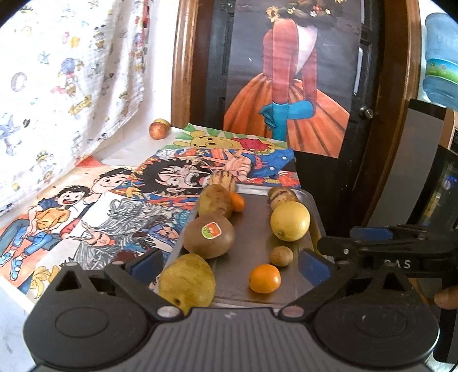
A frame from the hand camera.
For the small brown fruit at (281, 255) versus the metal tray at (254, 229), closer to the camera is the small brown fruit.
Of the pair the painting at (286, 85) and the stickered kiwi at (209, 236), the one farther out is the painting.
Of the lemon at (290, 221) and the yellow pear-like fruit at (187, 279), the camera is closer to the yellow pear-like fruit.
